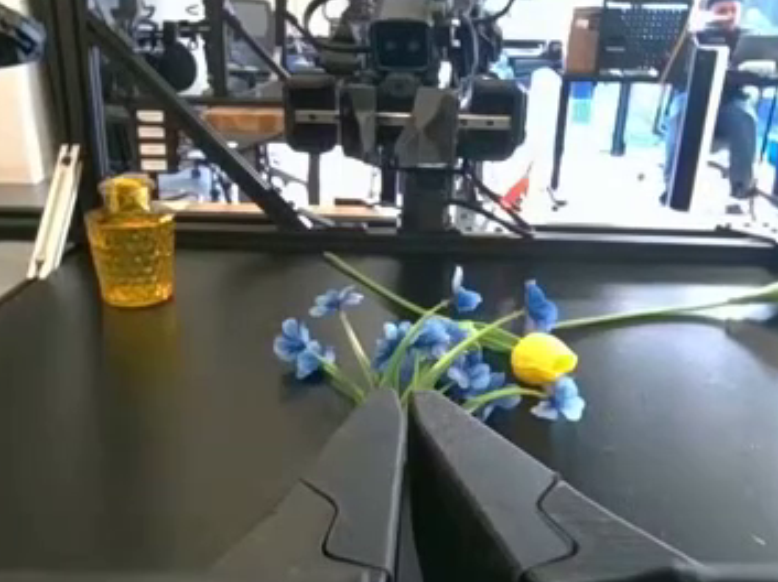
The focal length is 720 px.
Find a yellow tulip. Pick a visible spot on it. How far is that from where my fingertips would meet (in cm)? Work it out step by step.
Where the fingertips would meet: at (418, 427), depth ≈ 10.9 cm
Yellow tulip: at (541, 356), depth ≈ 46.2 cm
Forward = object depth − fingertip depth = 46.2 − 10.9 = 35.3 cm
Right of the fingertips ≈ 11.3 cm
Down from the fingertips ≈ 1.5 cm
Distance = √(forward² + right² + down²) = √(35.3² + 11.3² + 1.5²) = 37.1 cm
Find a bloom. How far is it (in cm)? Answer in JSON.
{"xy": [565, 402], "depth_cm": 45.0}
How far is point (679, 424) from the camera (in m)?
0.447
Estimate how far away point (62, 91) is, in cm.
72.1
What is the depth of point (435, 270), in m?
0.706
